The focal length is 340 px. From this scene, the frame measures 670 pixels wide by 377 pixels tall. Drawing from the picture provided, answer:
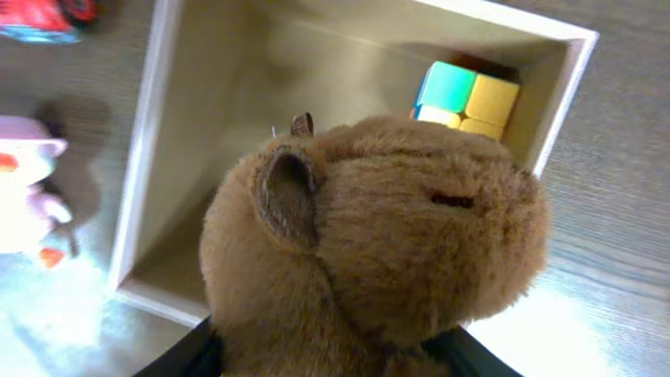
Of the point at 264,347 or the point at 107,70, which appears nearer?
the point at 264,347

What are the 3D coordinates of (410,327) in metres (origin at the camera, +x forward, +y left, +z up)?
(0.065, -0.015, -0.027)

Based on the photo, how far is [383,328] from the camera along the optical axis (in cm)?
6.5

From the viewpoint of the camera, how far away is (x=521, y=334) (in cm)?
26.2

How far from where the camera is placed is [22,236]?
270 millimetres

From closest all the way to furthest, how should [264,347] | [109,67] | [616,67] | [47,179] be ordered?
[264,347] → [616,67] → [109,67] → [47,179]

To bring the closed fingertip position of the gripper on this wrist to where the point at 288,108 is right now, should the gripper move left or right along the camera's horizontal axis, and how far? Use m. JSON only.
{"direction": "left", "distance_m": 0.033}

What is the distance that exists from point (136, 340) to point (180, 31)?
26.9 cm

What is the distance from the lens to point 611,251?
0.24m

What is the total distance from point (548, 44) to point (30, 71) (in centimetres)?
37.5

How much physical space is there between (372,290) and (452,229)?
0.02 meters

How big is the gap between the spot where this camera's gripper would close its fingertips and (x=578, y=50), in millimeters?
154

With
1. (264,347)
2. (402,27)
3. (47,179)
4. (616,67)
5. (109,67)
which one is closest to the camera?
(264,347)

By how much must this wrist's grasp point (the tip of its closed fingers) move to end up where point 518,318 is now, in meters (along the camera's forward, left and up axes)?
(0.166, -0.145, -0.067)

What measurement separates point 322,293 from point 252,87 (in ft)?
0.73

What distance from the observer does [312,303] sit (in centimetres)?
6.5

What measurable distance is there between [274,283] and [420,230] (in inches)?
1.20

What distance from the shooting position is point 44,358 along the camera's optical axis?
0.32 m

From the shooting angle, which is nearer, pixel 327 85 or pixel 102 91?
pixel 327 85

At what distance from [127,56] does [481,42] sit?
0.857 ft

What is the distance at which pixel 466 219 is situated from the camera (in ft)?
0.22

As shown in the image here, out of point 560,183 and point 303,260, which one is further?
point 560,183

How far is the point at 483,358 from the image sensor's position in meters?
0.06

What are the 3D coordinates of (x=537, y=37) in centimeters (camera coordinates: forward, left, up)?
(14.9, -9.1, 6.6)

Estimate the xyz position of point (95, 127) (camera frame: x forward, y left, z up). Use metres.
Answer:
(0.282, 0.198, 0.050)

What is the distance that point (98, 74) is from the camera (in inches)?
10.82

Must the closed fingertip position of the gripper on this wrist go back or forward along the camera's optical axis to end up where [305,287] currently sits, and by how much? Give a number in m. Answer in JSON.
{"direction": "back", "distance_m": 0.029}
